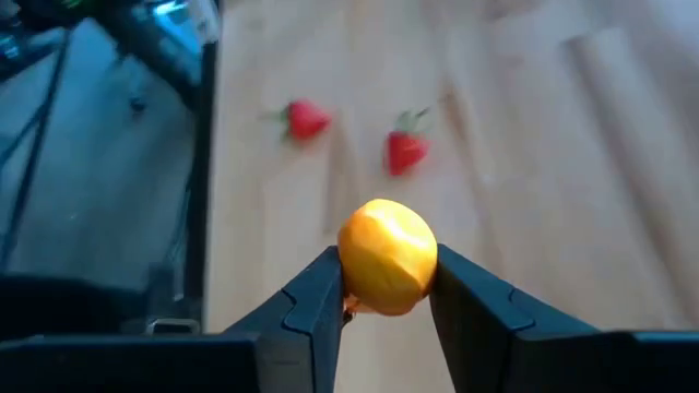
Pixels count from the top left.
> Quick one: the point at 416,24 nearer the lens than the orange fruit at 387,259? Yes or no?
No.
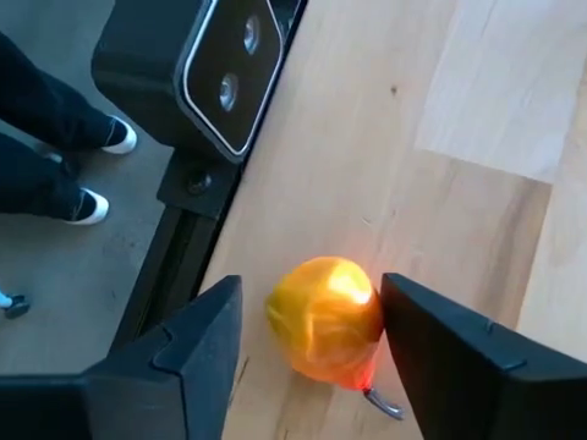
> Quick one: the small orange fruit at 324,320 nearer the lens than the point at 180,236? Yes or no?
Yes.
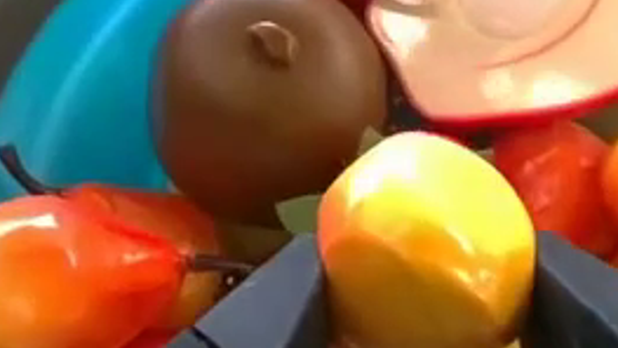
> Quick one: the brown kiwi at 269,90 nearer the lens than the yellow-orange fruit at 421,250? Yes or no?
No.
